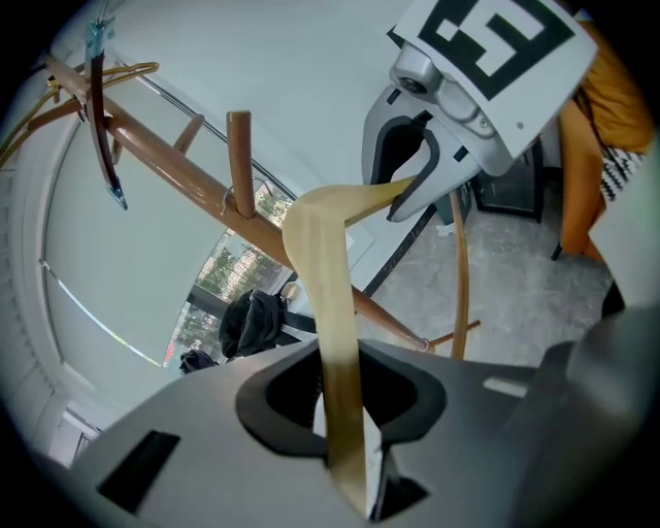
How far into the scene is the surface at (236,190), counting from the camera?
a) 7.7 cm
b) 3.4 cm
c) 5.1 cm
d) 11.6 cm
d) 11.6 cm

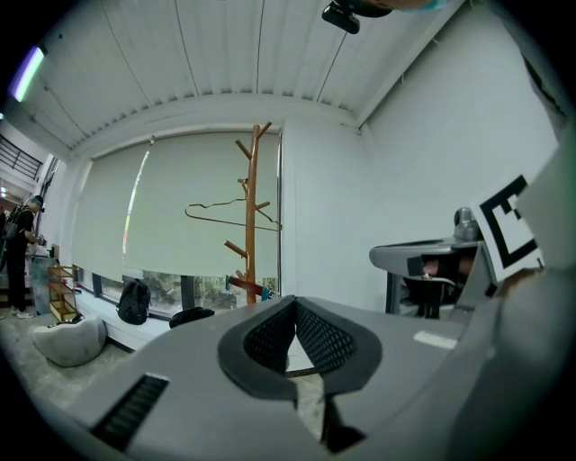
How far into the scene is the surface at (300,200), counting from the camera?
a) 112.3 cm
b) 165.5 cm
a) 112.3 cm

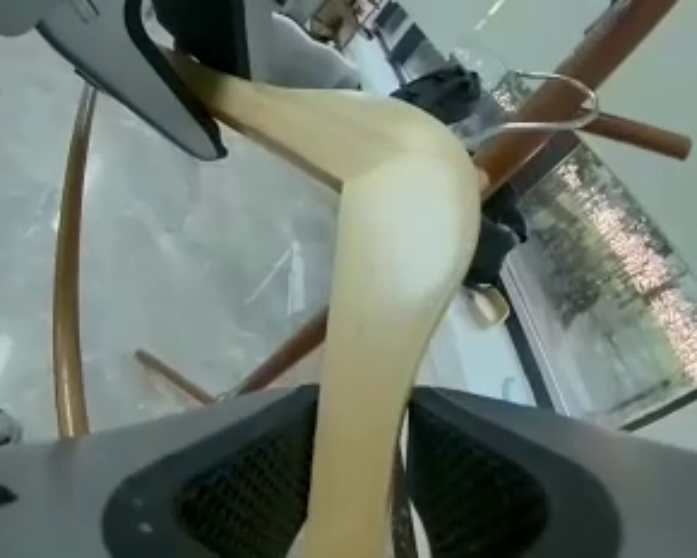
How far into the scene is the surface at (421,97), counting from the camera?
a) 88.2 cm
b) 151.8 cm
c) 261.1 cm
b) 151.8 cm

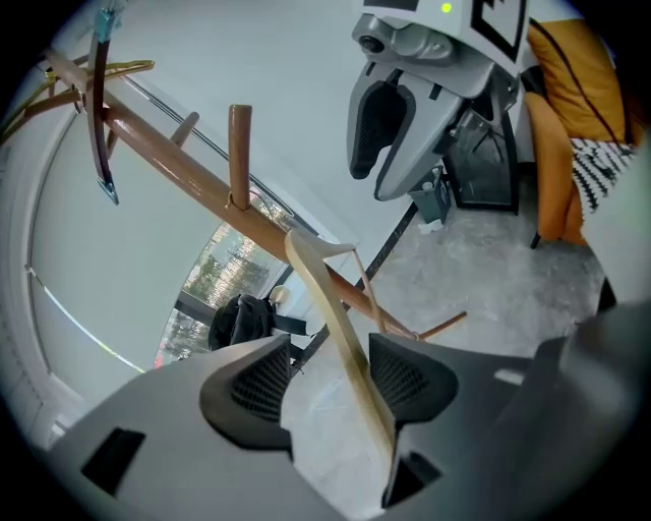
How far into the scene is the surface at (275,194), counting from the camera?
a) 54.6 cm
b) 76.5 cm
b) 76.5 cm

